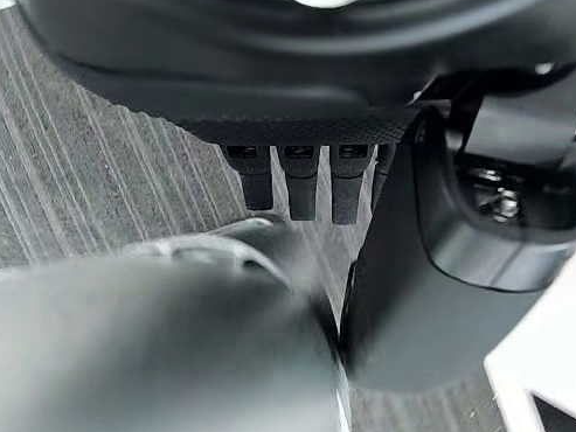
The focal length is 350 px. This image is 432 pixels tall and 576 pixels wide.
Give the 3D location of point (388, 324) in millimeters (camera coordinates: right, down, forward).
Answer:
(24, 26, 82)

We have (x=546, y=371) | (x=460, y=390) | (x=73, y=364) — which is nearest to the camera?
(x=73, y=364)

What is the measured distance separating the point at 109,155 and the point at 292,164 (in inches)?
19.09

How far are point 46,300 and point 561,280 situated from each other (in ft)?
1.49

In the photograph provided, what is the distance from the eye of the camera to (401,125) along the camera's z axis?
8.4 cm

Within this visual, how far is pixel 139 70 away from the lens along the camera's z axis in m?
0.06

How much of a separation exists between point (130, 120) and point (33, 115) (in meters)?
0.13

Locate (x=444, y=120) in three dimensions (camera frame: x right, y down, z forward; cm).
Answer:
(2.8, -1.7, 6.1)

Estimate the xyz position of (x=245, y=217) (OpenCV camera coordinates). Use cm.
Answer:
(-6.4, 0.3, 55.5)

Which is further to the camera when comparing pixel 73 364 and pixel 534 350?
pixel 534 350

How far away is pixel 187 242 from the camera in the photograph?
0.374 feet

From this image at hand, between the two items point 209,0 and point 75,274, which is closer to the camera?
point 209,0

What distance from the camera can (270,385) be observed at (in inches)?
3.70

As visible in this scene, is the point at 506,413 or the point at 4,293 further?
the point at 506,413

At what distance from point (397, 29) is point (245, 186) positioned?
120mm

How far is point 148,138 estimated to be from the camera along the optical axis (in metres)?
0.55

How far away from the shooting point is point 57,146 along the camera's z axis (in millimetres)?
540

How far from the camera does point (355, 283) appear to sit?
9.6cm

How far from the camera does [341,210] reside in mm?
178

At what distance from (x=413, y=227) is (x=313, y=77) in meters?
0.03

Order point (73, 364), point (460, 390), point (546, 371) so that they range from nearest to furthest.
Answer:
point (73, 364) < point (546, 371) < point (460, 390)

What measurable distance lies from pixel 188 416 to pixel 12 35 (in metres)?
0.65

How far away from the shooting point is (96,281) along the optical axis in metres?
0.10
